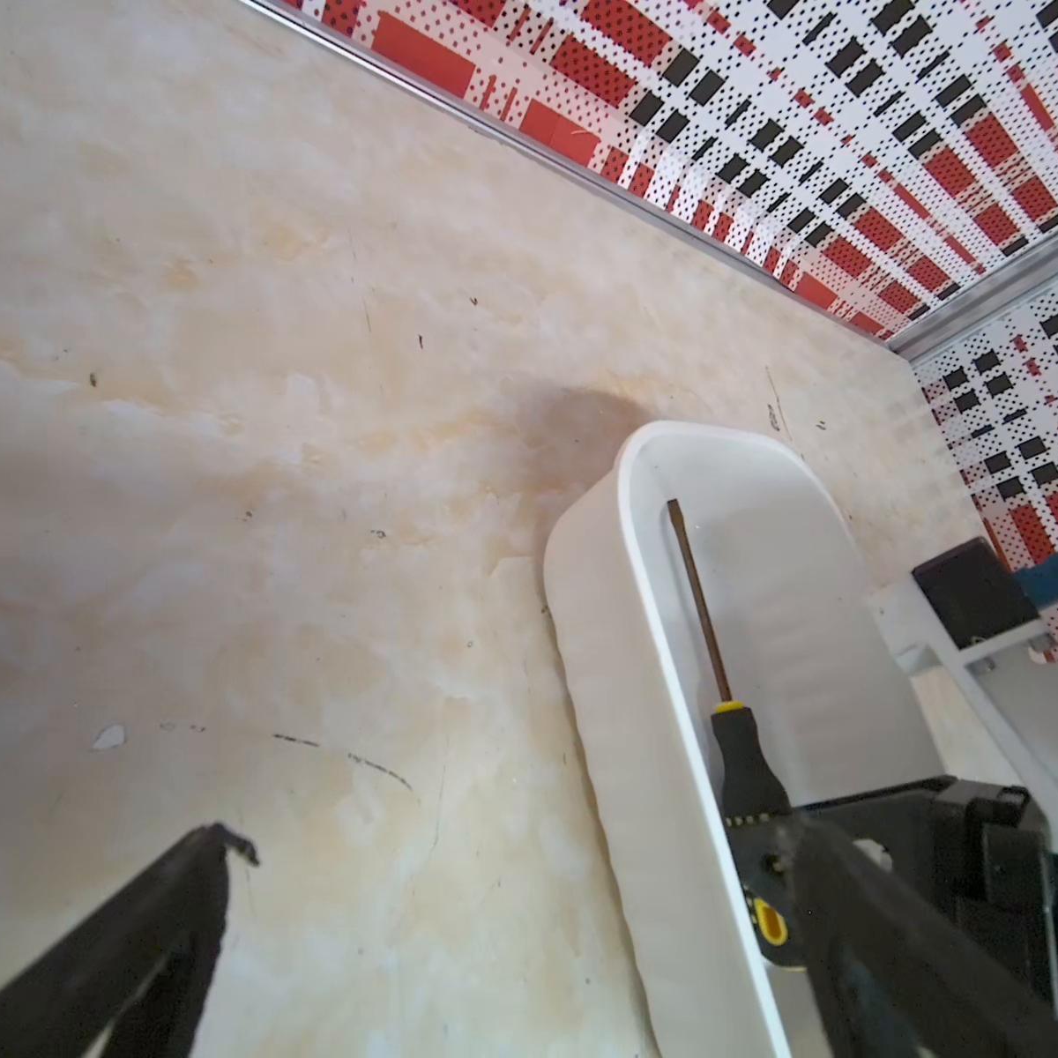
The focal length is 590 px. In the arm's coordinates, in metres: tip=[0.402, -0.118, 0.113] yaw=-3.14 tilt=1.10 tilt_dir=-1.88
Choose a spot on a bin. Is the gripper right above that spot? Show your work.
Bin: at (606, 686)
Spot straight below the gripper: (301, 888)
Offset right in the picture ≈ 0.097 m
Offset up in the picture ≈ 0.063 m
Picture right, in the arm's axes = (cos(yaw), sin(yaw)) = (cos(-3.14), sin(-3.14)) = (-1.000, -0.002)
Picture up, in the arm's axes = (-sin(yaw), cos(yaw)) = (0.002, -1.000)
Move = offset right × picture right + offset up × picture up = 0.097 × (-1.000, -0.002) + 0.063 × (0.002, -1.000) = (-0.097, -0.063) m
Goal = tip + move = (0.402, -0.118) + (-0.097, -0.063) = (0.305, -0.181) m
Distance to move = √((-0.097)² + (-0.063)²) = 0.116 m
Lined up (within 0.02 m)? 0.116 ≥ 0.02, so no
